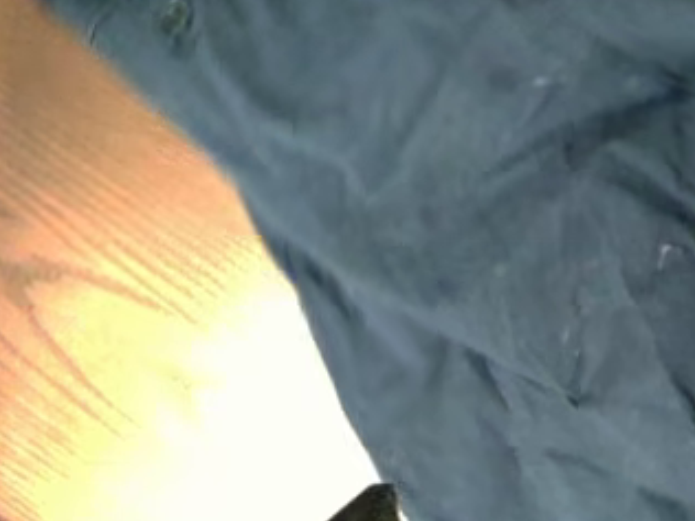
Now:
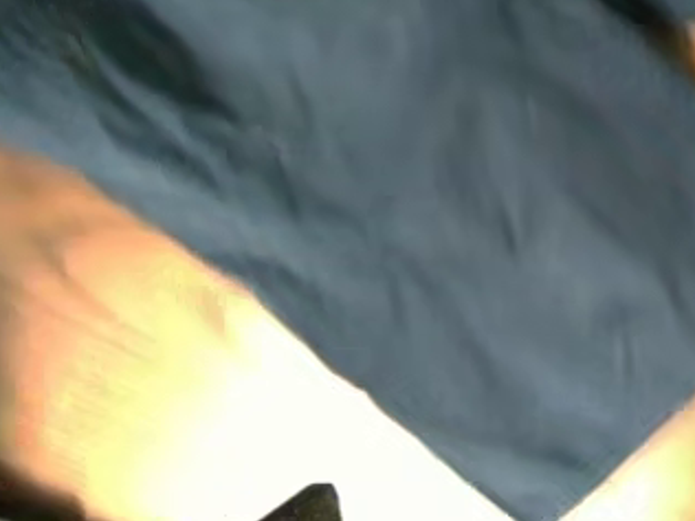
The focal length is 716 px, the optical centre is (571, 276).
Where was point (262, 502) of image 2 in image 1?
out of view
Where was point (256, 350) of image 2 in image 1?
[223, 442]
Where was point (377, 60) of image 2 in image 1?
[396, 159]
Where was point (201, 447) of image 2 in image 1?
out of view
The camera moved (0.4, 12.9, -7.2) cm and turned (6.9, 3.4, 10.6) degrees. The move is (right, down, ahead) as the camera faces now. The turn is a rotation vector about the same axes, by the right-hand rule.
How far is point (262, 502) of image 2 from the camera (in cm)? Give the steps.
Match in image 1: out of view, so can't triangulate
Depth by eye ≈ 45.1 cm
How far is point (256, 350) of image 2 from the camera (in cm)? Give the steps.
Match in image 1: (223, 442)
Lens distortion: small
Corrected for the turn = (223, 442) rotated by (-6.9, -3.4, -10.6) degrees = (201, 613)
Shift in y = 613 − 350 = 263 px
Pixels from centre = 613 − 276 = 337 px
Depth = (focal length × move down − pixels from centre × move ahead) ÷ shift = (716 × 12.9 − 337 × (-7.2)) ÷ 263 = (9236.4 − (-2426.4)) ÷ 263 = 11662.8 ÷ 263 = 44.3 cm
